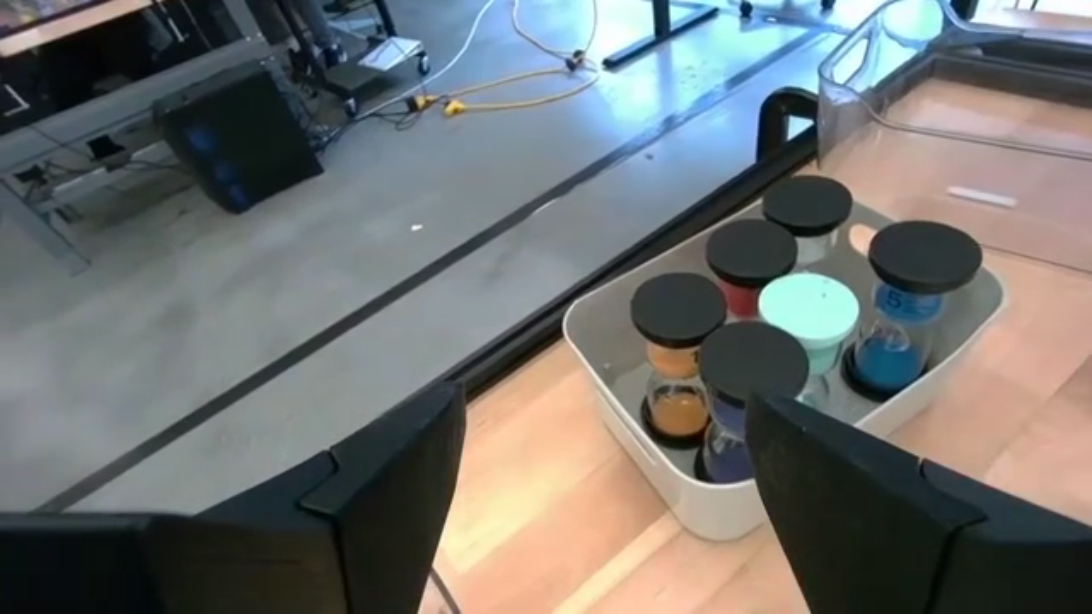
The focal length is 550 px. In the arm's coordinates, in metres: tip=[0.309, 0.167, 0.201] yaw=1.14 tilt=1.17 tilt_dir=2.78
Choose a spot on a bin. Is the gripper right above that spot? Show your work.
Bin: at (683, 478)
Spot straight below the gripper: below the picture
Gap right in the picture ≈ 0.026 m
Gap up in the picture ≈ 0.057 m
Picture right, in the arm's axes = (cos(yaw), sin(yaw)) = (cos(1.14), sin(1.14)) = (0.418, 0.909)
Picture up, in the arm's axes = (-sin(yaw), cos(yaw)) = (-0.909, 0.418)
Move = gap right × picture right + gap up × picture up = 0.026 × (0.418, 0.909) + 0.057 × (-0.909, 0.418) = (-0.041, 0.047) m
New position = tip + move = (0.309, 0.167) + (-0.041, 0.047) = (0.268, 0.214) m
Length of the move = √((-0.041)² + 0.047²) = 0.062 m
Lined up (within 0.02 m)? 0.062 ≥ 0.02, so no
